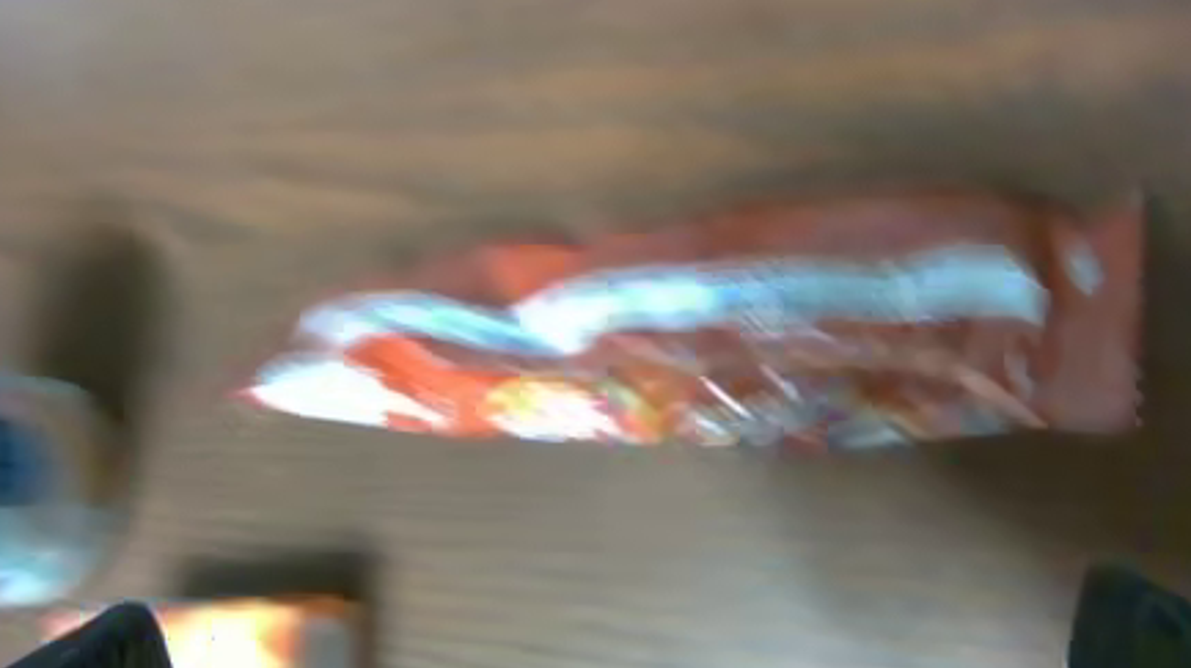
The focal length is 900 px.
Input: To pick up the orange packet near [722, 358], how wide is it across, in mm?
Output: Probably around 48 mm.
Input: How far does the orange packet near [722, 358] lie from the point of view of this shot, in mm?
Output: The orange packet near [722, 358] sits about 183 mm away.
